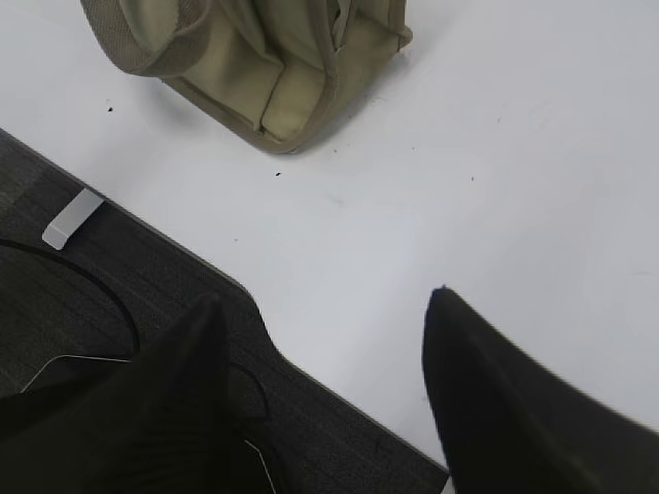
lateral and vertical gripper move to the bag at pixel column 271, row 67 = left by 0.03 m, up by 0.03 m
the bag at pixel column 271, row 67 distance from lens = 0.34 m
